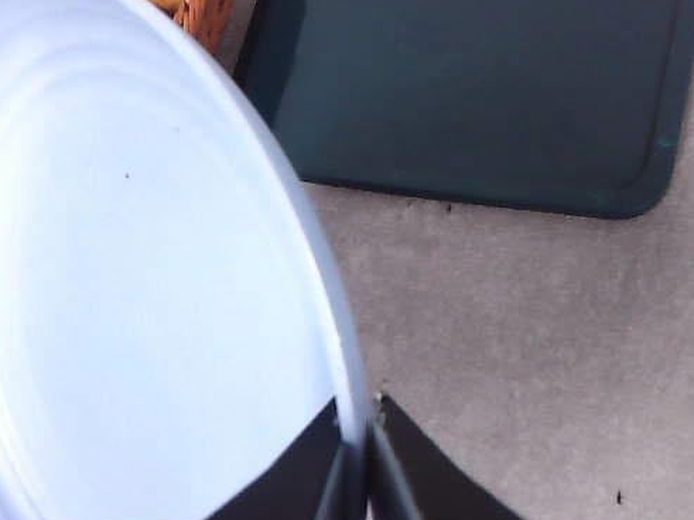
Operator: Which sits closer to the camera, the surface at <433, 379> or the blue plate at pixel <110, 264>, in this frame? Tell me briefly.
Robot: Closer: the blue plate at pixel <110, 264>
Operator: What distance separates the blue plate at pixel <110, 264> from the surface at <249, 493> (m)? Answer in a sentence.
Robot: It's about 0.115 m.
Operator: Which is at a greater distance from the camera, the surface at <674, 62> or the surface at <396, 427>? Tell me briefly.
Robot: Looks like the surface at <674, 62>.
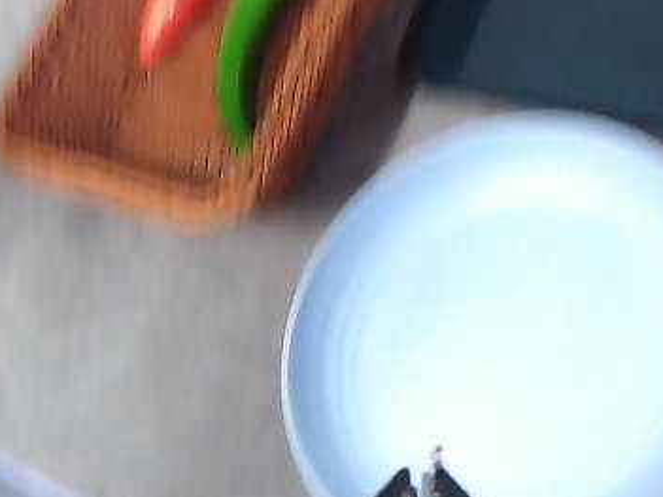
Operator: Which sits closer to the camera, the blue plate at pixel <520, 331> or the pepper at pixel <259, 4>, in this frame? Tell me briefly.
Robot: Closer: the blue plate
Operator: What distance separates the surface at <399, 276> from the blue plate at pixel <520, 331> (m)? Answer in a sentence.
Robot: It's about 0.068 m.
Operator: Which is at a greater distance from the camera, the surface at <55, 123> or the surface at <286, 380>? Tell me briefly.
Robot: Looks like the surface at <55, 123>.
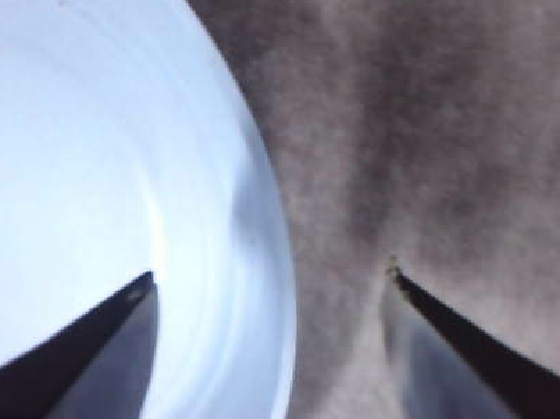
Operator: Which sits closer to the camera, the surface at <548, 7> or the surface at <256, 382>, in this frame? Tell me briefly.
Robot: Closer: the surface at <548, 7>
Operator: What distance separates the surface at <514, 175> from the surface at <303, 4> (m)? Answer in a sentence.
Robot: It's about 0.058 m.
Operator: Which is at a greater distance from the camera, the surface at <134, 175> or the surface at <512, 164>? Tell me briefly.
Robot: Looks like the surface at <134, 175>.
